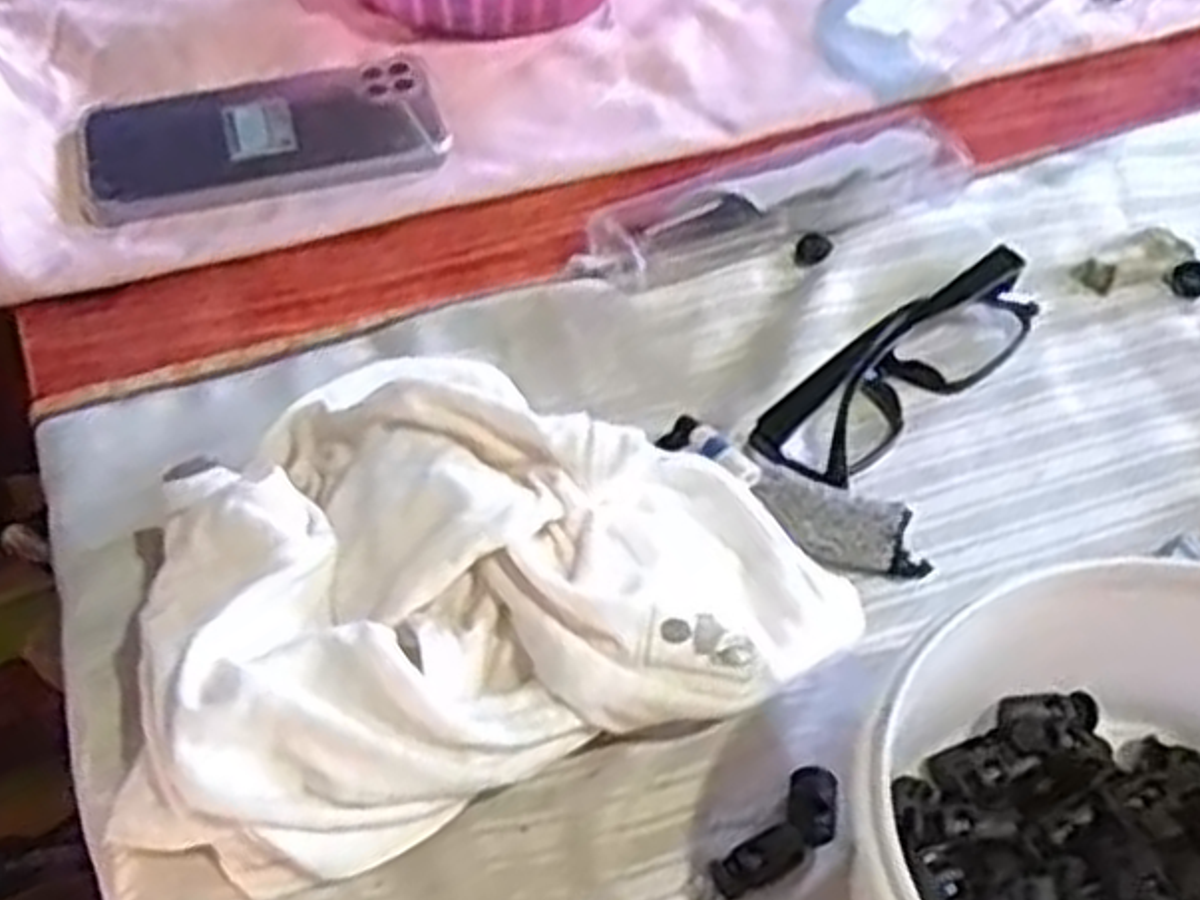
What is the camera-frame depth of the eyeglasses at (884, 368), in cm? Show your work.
Edges: (767, 462), (1025, 259)
Real size across the line of sight ~ 12.1 cm
Size in the image = sqrt((1025 - 767)**2 + (462 - 259)**2) = 328 px
Focal length ~ 1320 px
Distance from the camera = focal length * real size / size in the image = 1320 * 12.1 / 328 = 48.7 cm
